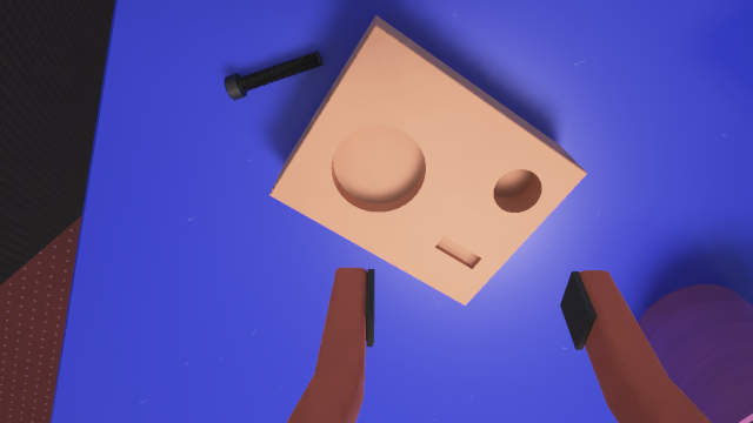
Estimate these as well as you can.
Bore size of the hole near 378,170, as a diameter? 4.5 centimetres.
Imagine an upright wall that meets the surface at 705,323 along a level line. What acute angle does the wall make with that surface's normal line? 88°.
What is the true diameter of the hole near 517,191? 2.3 centimetres.
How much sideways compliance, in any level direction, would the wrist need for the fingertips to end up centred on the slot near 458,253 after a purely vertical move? 6.3 centimetres.
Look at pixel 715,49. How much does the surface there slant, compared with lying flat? 0°.
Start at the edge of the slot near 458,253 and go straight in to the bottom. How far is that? 0.4 centimetres.
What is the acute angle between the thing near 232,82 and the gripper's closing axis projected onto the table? 18°.
